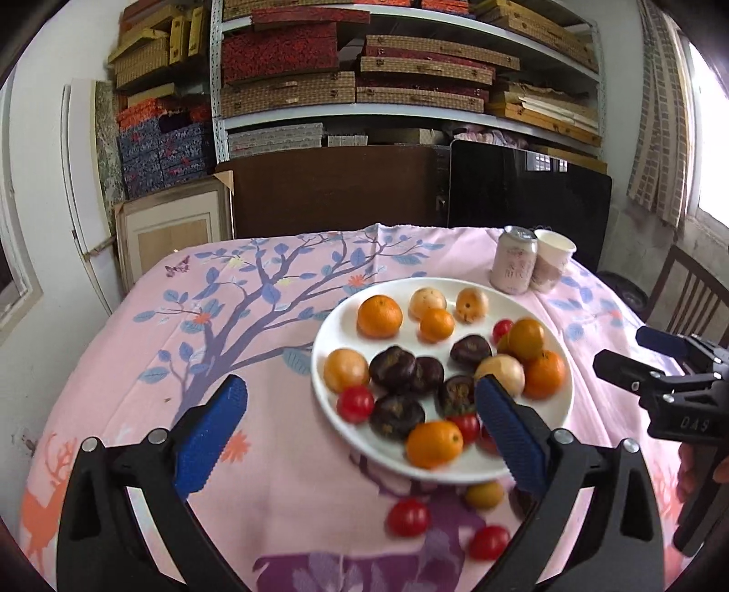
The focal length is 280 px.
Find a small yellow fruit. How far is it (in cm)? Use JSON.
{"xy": [484, 494], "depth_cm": 14.4}
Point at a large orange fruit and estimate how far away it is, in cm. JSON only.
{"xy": [526, 339], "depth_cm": 21.1}
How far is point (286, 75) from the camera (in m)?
0.762
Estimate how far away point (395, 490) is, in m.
0.169
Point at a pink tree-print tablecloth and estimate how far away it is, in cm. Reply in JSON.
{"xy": [192, 346], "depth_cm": 29.5}
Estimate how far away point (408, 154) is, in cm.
99.2
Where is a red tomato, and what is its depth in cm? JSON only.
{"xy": [354, 403], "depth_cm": 19.8}
